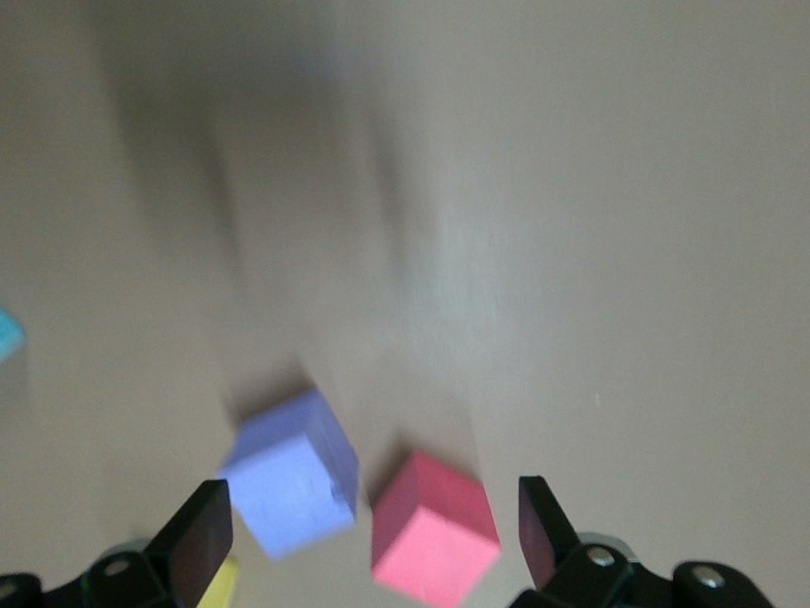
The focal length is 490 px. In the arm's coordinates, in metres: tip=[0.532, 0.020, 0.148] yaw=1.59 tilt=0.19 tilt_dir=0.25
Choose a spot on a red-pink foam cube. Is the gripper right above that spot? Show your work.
Red-pink foam cube: at (434, 535)
Spot straight below the gripper: (377, 329)
Offset right in the picture ≈ 0.031 m
Offset up in the picture ≈ -0.114 m
Picture right, in the arm's axes = (cos(yaw), sin(yaw)) = (cos(1.59), sin(1.59)) = (-0.019, 1.000)
Picture up, in the arm's axes = (-sin(yaw), cos(yaw)) = (-1.000, -0.019)
Move = offset right · picture right + offset up · picture up = 0.031 · (-0.019, 1.000) + (-0.114) · (-1.000, -0.019) = (0.113, 0.033) m
Target = tip + move = (0.532, 0.020) + (0.113, 0.033) = (0.645, 0.053) m
Distance to move = √(0.113² + 0.033²) = 0.118 m
Lined up (within 0.02 m)? 0.118 ≥ 0.02, so no
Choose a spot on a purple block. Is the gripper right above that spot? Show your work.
Purple block: at (291, 469)
Spot straight below the gripper: (377, 329)
Offset right in the picture ≈ -0.050 m
Offset up in the picture ≈ -0.063 m
Picture right, in the arm's axes = (cos(yaw), sin(yaw)) = (cos(1.59), sin(1.59)) = (-0.019, 1.000)
Picture up, in the arm's axes = (-sin(yaw), cos(yaw)) = (-1.000, -0.019)
Move = offset right · picture right + offset up · picture up = -0.050 · (-0.019, 1.000) + (-0.063) · (-1.000, -0.019) = (0.064, -0.049) m
Target = tip + move = (0.532, 0.020) + (0.064, -0.049) = (0.596, -0.029) m
Distance to move = √(0.064² + (-0.049)²) = 0.081 m
Lined up (within 0.02 m)? 0.081 ≥ 0.02, so no
